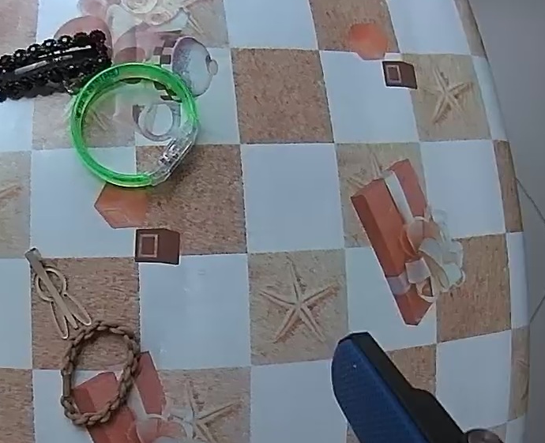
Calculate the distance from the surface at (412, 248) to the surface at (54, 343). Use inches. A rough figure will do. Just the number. 9
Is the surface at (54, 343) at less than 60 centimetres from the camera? Yep
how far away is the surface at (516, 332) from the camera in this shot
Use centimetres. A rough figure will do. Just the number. 32
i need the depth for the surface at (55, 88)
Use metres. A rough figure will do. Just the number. 0.28
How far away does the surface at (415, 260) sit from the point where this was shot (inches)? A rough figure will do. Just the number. 12
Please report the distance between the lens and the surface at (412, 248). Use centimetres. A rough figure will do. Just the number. 31
